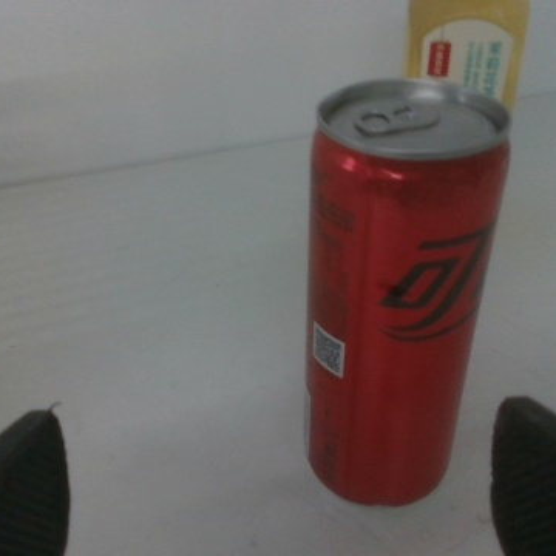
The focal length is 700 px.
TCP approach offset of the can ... 8.1 centimeters
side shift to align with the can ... 3.8 centimeters to the right
